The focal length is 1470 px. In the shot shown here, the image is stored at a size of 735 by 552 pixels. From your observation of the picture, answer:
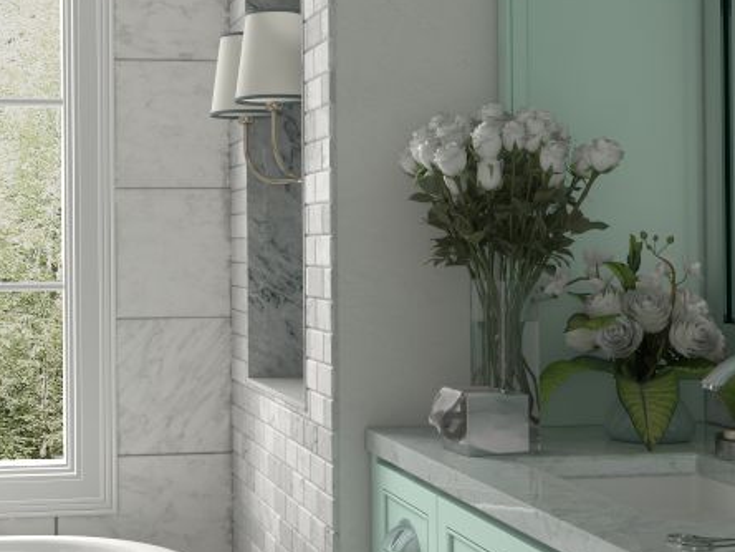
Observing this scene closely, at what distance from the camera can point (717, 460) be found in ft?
8.67

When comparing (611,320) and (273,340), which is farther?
(273,340)

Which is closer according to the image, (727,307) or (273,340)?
(727,307)

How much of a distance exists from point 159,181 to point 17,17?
5263 mm

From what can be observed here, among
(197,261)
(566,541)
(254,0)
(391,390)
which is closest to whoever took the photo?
(566,541)

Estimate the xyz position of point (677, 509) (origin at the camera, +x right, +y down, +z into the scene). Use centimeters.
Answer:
(55, 41, 271)

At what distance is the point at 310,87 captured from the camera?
316 centimetres

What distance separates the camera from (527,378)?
281cm

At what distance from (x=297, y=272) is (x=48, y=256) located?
5.40 m

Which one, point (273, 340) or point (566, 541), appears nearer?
point (566, 541)

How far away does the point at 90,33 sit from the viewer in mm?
4051

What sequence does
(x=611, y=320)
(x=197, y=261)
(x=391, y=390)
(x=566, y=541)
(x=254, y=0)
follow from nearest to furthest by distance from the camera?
(x=566, y=541), (x=611, y=320), (x=391, y=390), (x=254, y=0), (x=197, y=261)

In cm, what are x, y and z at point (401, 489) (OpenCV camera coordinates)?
(6, 40, 280)

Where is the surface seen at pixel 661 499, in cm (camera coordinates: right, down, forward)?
(52, 40, 270)

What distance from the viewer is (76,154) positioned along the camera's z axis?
4.05m

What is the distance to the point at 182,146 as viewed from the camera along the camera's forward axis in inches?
162

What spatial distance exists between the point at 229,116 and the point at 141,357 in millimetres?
765

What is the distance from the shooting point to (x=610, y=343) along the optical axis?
2.78 metres

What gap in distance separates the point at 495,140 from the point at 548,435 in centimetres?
61

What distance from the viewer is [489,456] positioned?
263 cm

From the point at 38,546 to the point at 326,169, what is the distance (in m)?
1.39

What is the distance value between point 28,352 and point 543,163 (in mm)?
6781

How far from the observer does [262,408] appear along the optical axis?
12.2ft
